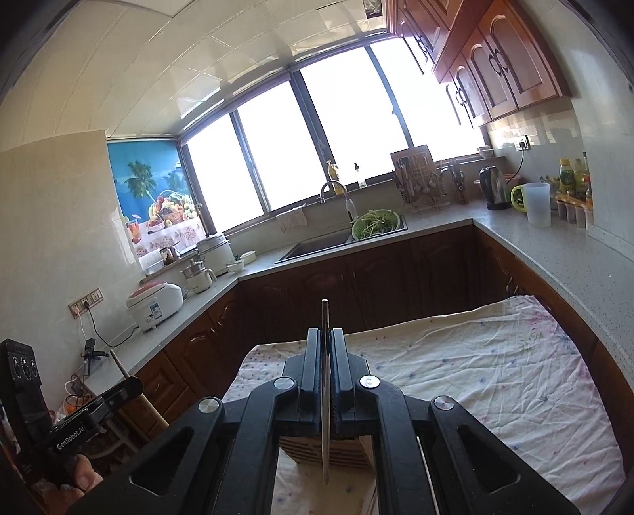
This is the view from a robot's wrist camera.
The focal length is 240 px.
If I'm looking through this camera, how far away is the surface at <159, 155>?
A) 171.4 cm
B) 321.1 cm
A) 171.4 cm
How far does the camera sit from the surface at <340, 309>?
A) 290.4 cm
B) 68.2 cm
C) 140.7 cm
C) 140.7 cm
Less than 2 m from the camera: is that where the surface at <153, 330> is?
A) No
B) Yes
B) Yes
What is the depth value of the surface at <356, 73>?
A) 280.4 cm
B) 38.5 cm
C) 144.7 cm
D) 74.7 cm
C) 144.7 cm
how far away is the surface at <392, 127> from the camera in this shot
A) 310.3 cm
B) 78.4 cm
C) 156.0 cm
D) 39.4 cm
C) 156.0 cm
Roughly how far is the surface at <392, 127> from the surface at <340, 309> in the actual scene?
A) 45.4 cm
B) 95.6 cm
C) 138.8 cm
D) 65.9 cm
C) 138.8 cm
